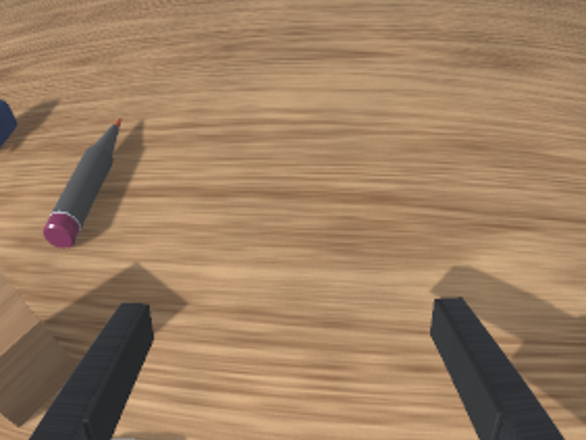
The camera sees the marker at x=82, y=191 at a depth of 22.8 cm.
In this image, the depth of the cube at x=7, y=351 is roughly 14.3 cm.
Seen from the camera, the spot at x=117, y=30 lies at a depth of 41.5 cm.
The real-world distance between the cube at x=7, y=351 and the spot at x=427, y=179 is approximately 19.2 cm.
In this image, the depth of the spot at x=183, y=345 is roughly 17.9 cm.
Checking the spot at x=512, y=243 against the spot at x=427, y=179, the one with less depth is the spot at x=512, y=243.
Seen from the camera, the spot at x=237, y=403 lies at a depth of 16.1 cm.
Measured in 3D, the distance from the marker at x=82, y=191 to the spot at x=183, y=345 is 10.0 cm.
